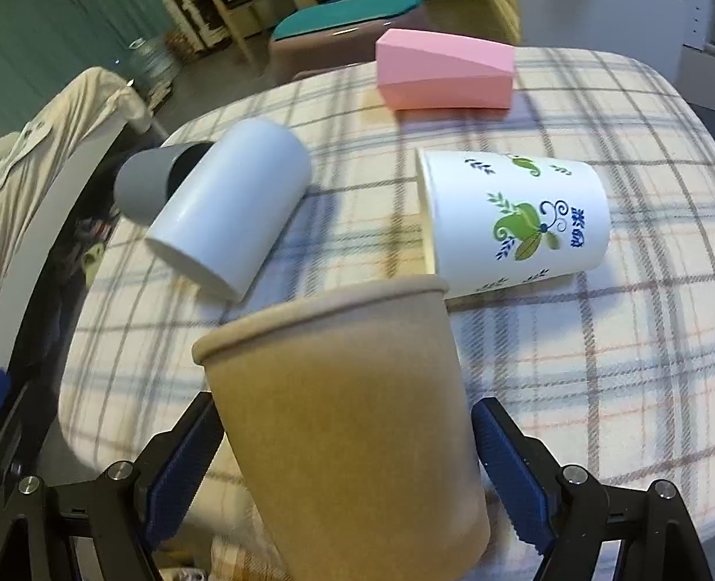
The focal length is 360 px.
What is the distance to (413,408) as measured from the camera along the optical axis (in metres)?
0.080

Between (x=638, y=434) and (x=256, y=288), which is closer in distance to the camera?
(x=638, y=434)

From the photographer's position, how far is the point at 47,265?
1217 mm

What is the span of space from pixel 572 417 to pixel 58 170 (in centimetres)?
161.1

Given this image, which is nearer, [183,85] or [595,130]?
[595,130]

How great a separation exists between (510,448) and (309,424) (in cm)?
5.3

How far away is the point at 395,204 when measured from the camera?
8.56 inches

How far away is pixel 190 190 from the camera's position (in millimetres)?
178

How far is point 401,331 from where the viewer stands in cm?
8.1

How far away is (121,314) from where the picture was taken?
0.253m

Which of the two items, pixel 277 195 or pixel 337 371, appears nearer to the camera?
pixel 337 371

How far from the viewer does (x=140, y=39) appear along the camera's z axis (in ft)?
6.056

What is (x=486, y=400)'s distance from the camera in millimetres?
105

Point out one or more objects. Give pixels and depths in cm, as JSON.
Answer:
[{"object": "brown cup", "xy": [349, 435], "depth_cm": 7.6}, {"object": "printed paper cup", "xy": [515, 223], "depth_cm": 12.5}]

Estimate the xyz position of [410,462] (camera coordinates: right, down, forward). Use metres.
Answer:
(0.013, 0.041, 0.078)

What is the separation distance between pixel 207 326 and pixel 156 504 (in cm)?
16.8

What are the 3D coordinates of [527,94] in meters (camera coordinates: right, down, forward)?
(0.137, -0.158, 0.233)

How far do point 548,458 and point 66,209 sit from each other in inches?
62.81
